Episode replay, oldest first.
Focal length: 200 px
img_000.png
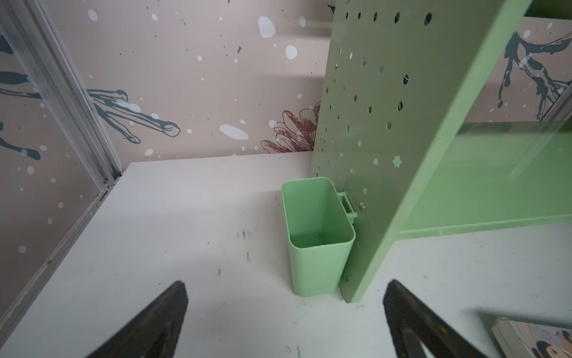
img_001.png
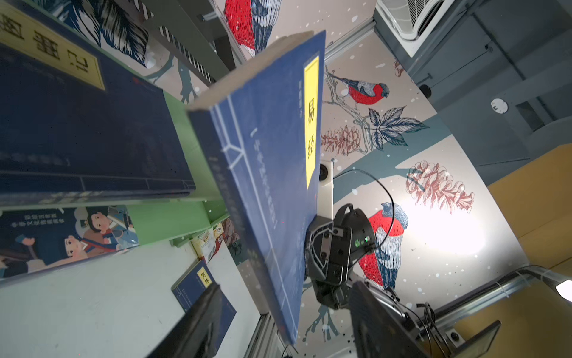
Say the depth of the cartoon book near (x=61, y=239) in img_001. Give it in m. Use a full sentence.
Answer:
The photo places the cartoon book near (x=61, y=239) in img_001 at a depth of 0.219 m.
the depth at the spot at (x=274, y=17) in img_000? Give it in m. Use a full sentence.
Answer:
The distance between the lens and the spot at (x=274, y=17) in img_000 is 0.366 m.
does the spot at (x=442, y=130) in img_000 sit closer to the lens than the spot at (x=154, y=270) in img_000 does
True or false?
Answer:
True
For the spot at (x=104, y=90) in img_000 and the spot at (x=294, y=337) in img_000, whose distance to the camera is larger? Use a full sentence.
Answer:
Given the spot at (x=104, y=90) in img_000 and the spot at (x=294, y=337) in img_000, the farther one from the lens is the spot at (x=104, y=90) in img_000.
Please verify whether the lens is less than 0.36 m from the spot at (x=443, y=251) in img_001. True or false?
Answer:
False
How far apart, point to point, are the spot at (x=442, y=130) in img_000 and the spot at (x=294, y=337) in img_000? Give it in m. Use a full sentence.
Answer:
A string stretched from the spot at (x=442, y=130) in img_000 to the spot at (x=294, y=337) in img_000 would measure 0.222 m.
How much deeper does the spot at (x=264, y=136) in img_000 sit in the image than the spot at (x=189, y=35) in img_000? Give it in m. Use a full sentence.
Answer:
The depth of the spot at (x=264, y=136) in img_000 exceeds that of the spot at (x=189, y=35) in img_000 by 0.129 m.
